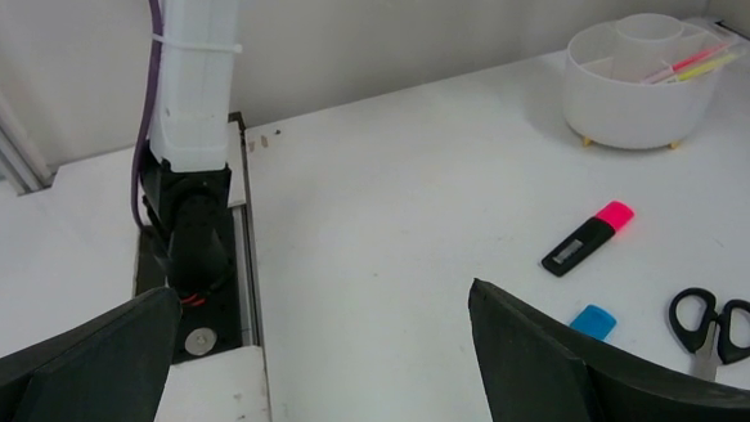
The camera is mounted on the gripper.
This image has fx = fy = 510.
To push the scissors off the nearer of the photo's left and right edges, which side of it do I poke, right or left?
left

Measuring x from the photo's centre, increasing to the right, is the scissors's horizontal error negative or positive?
positive

